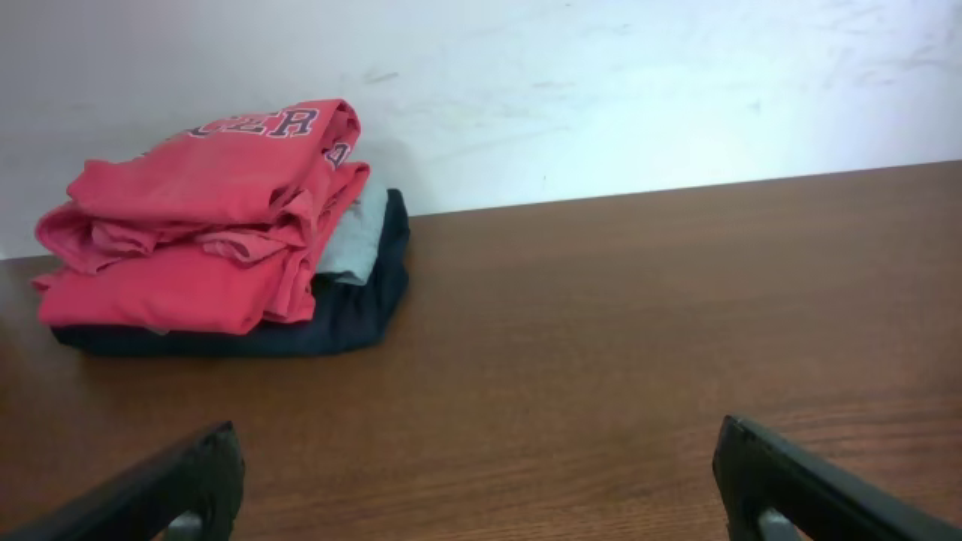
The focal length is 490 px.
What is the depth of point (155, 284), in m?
0.355
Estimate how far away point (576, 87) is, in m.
0.570
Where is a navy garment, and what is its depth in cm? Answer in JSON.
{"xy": [346, 328], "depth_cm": 38.6}
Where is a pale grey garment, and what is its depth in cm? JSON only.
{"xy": [349, 256], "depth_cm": 40.8}
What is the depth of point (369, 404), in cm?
34.2
